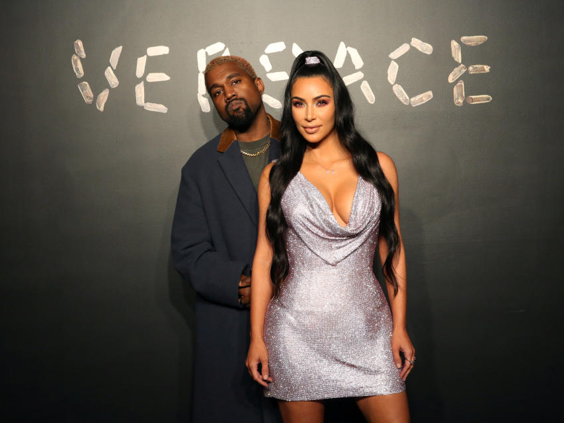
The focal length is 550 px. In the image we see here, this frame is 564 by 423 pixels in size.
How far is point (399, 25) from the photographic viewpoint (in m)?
2.86

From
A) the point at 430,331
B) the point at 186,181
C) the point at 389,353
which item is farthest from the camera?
the point at 430,331

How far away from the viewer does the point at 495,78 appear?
2852 millimetres

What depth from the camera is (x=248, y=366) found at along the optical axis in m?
1.96

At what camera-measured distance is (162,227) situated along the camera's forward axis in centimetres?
303

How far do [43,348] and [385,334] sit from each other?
2.07m

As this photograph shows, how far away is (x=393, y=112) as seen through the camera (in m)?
2.88

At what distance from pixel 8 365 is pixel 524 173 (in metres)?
2.99

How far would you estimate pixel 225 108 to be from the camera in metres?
2.36

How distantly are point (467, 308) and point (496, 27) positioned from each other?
1.48m

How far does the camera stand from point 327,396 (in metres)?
1.82

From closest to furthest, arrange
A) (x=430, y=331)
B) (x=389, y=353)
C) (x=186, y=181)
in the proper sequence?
(x=389, y=353)
(x=186, y=181)
(x=430, y=331)

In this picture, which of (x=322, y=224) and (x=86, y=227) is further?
(x=86, y=227)

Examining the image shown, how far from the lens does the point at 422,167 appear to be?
2.89 meters

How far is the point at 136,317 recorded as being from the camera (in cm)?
305

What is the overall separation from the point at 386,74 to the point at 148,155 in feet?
4.41

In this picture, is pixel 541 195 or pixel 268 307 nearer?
pixel 268 307

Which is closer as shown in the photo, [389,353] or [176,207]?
[389,353]

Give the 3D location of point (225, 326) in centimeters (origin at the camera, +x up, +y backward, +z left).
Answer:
(-50, -240, 24)

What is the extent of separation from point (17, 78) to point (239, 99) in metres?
1.46

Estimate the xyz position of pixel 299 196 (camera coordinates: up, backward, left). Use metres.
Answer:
(0.05, -1.95, -0.06)

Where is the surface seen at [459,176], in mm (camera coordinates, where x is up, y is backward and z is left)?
(187, -2888, -937)

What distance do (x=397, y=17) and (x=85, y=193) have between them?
1.92 meters
